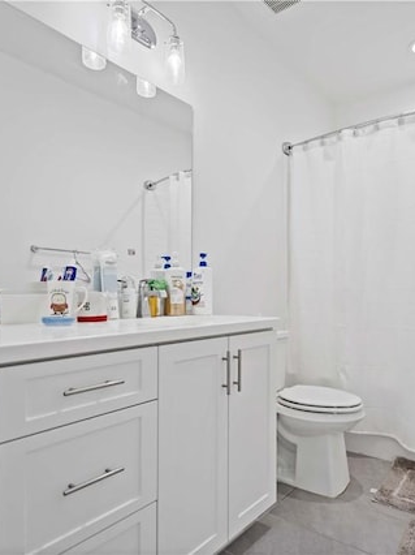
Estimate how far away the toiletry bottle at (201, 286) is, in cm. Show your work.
Endpoints: (202, 251), (202, 314)
Real span: about 28.6 cm
Apparent span = 314 - 251 = 63 px
Focal length: about 390 px
Depth = focal length * real span / apparent span = 390 * 28.6 / 63 = 177.0 cm
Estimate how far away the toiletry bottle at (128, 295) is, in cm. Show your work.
Endpoints: (128, 276), (128, 318)
Real span: about 16.7 cm
Apparent span = 318 - 276 = 42 px
Depth = focal length * real span / apparent span = 390 * 16.7 / 42 = 155.1 cm
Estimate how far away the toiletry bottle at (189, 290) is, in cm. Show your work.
Endpoints: (189, 271), (189, 314)
Real span: about 19.7 cm
Apparent span = 314 - 271 = 43 px
Depth = focal length * real span / apparent span = 390 * 19.7 / 43 = 178.7 cm
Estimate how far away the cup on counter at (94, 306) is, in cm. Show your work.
Endpoints: (77, 315), (108, 315)
Real span: about 10.7 cm
Apparent span = 108 - 77 = 31 px
Depth = focal length * real span / apparent span = 390 * 10.7 / 31 = 134.6 cm
